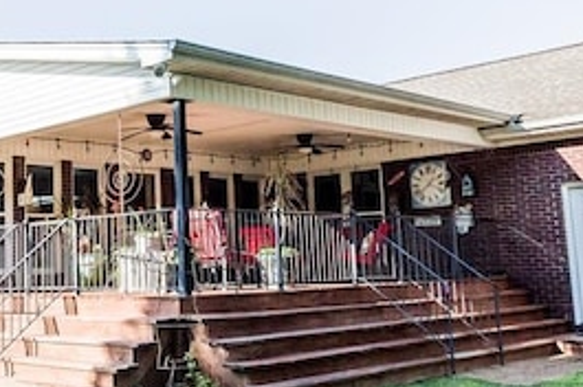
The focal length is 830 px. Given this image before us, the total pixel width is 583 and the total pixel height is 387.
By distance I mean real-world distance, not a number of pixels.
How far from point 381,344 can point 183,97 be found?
11.7ft

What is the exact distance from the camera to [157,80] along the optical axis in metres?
8.27

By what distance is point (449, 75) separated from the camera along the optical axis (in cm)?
1723

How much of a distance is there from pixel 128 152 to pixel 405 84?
264 inches

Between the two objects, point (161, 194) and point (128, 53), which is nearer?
point (128, 53)

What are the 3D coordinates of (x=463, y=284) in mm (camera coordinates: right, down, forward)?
(2266, 1215, 12046)

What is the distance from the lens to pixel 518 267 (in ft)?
43.9

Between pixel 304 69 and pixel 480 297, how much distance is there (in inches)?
178

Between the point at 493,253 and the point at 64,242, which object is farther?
the point at 493,253

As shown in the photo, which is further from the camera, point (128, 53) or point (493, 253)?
point (493, 253)

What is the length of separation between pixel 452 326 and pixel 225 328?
3713 millimetres

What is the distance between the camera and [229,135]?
1311cm

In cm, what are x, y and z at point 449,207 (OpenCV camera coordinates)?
(247, 20, 1407)

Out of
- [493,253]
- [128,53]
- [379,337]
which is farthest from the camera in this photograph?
[493,253]

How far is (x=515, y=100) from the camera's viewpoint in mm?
14028

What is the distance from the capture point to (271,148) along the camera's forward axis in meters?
14.9

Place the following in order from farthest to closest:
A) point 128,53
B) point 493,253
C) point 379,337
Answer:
point 493,253 → point 379,337 → point 128,53

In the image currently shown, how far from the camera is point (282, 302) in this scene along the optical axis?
30.5 ft

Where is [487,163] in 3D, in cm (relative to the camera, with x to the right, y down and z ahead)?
(298, -50, 1372)

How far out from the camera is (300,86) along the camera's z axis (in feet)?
32.2

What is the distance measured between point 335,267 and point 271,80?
2.89 metres

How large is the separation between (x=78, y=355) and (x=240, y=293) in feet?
6.14

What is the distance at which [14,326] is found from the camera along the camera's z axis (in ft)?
30.2
